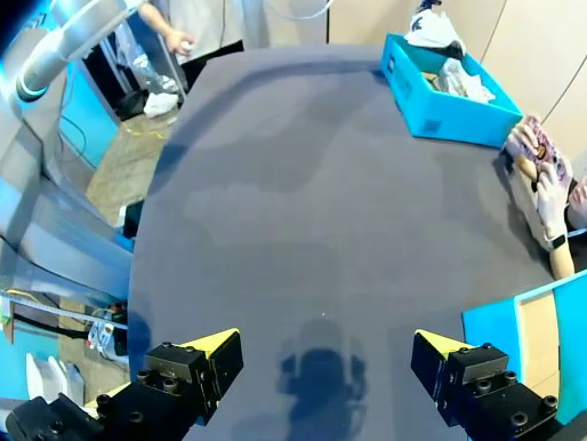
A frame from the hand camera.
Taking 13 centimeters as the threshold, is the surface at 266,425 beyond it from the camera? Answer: Yes.
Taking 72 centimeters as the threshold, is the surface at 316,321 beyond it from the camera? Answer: No.
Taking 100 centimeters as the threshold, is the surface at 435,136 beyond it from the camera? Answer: No.
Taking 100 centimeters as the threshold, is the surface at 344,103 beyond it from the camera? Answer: No.
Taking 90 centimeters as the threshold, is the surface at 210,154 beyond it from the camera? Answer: No.
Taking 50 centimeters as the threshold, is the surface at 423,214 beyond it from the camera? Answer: No.
